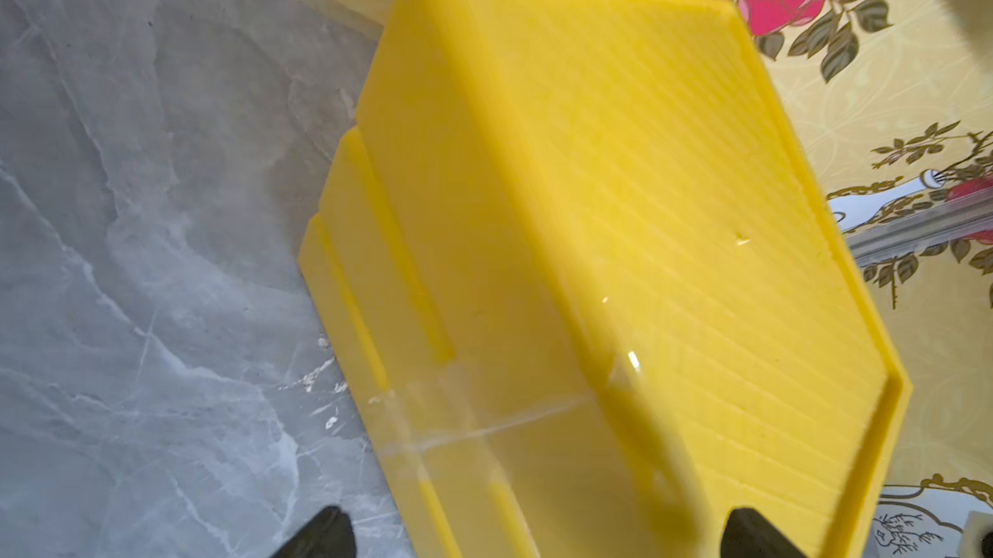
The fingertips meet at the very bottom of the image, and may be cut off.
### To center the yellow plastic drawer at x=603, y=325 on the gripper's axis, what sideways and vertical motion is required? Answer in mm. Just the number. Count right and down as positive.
(+17, -35)

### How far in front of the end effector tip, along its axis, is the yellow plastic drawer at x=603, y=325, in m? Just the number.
0.025

